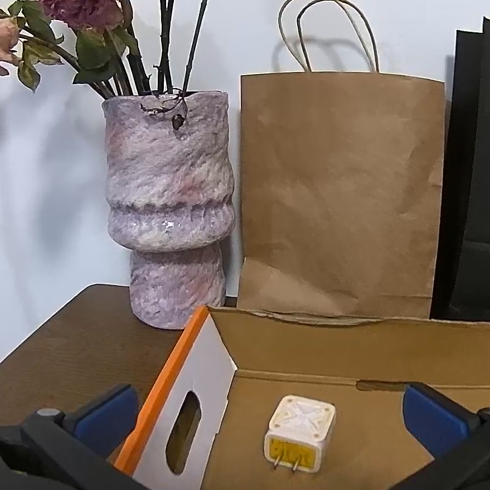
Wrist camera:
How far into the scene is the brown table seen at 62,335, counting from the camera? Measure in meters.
Around 0.428 meters.
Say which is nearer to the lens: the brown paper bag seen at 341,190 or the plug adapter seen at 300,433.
Looks like the plug adapter.
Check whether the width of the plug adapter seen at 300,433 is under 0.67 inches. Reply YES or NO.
NO
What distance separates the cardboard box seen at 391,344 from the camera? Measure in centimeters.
34.7 centimeters from the camera.
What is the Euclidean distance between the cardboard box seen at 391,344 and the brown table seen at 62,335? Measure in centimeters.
About 35.1 centimeters, straight-line.
